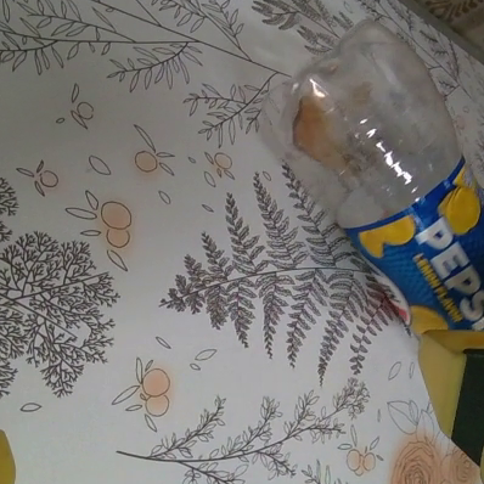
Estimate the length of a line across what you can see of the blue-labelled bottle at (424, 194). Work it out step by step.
Physical size ≈ 5.3 cm
Edge pixels: (350, 237), (469, 169)
Size in pixels = √((469 − 350)² + (237 − 169)²) = 137 px
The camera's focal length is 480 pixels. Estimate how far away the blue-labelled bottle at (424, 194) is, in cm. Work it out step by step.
Depth = focal length × physical size / size in pixels = 480 × 5.3 / 137 = 18.6 cm
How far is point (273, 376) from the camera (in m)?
0.194
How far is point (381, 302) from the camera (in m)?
0.237
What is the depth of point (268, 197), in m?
0.204
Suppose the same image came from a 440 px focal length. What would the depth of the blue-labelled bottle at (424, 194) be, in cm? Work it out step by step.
Depth = focal length × physical size / size in pixels = 440 × 5.3 / 137 = 17.0 cm
